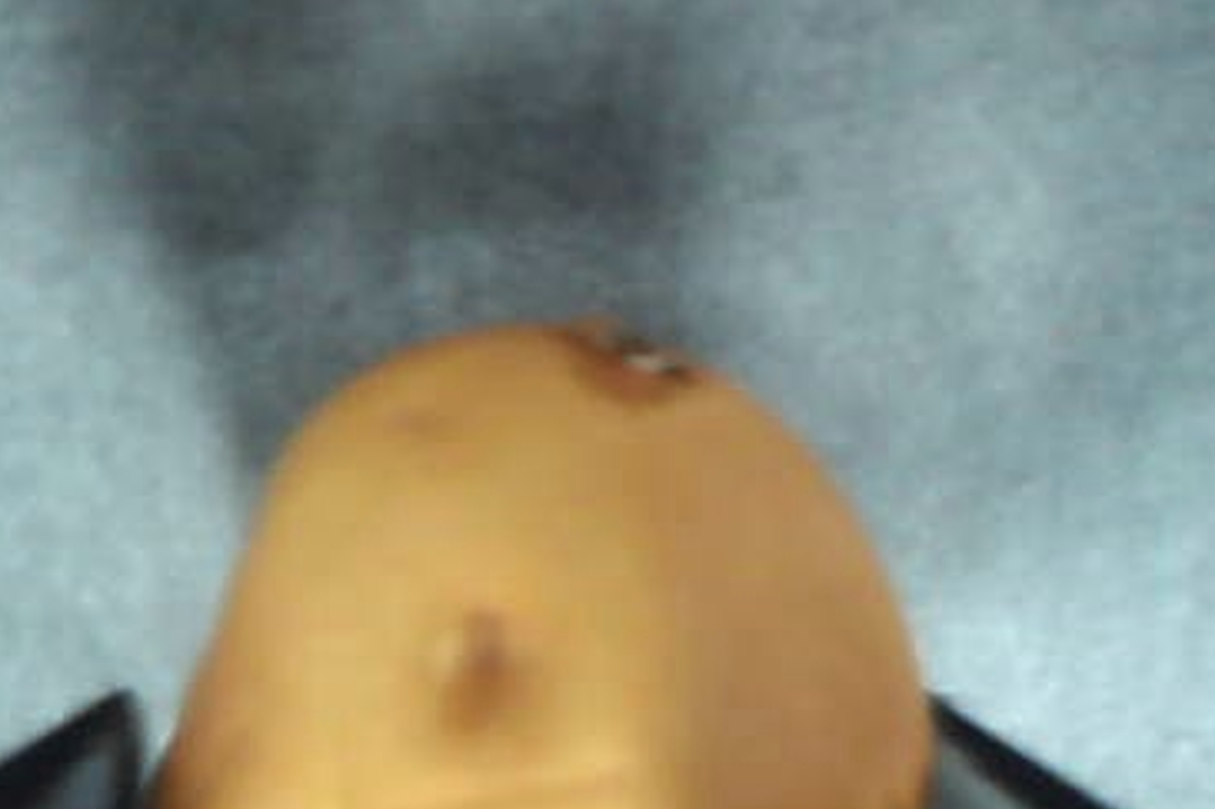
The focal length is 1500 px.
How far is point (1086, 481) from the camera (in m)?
0.144
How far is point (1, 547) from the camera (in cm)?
15.3
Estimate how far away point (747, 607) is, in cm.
10.3
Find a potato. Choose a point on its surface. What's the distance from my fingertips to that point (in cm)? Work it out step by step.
Where the fingertips would meet: pixel (541, 727), depth: about 13.4 cm
Potato: pixel (517, 780), depth: about 9.5 cm
Forward = object depth - fingertip depth = 9.5 - 13.4 = -3.9 cm
Right of the fingertips: about -0.1 cm
Down from the fingertips: about -0.4 cm
Total distance = sqrt(forward^2 + right^2 + down^2) = sqrt((-3.9)^2 + (-0.1)^2 + (-0.4)^2) = 3.9 cm
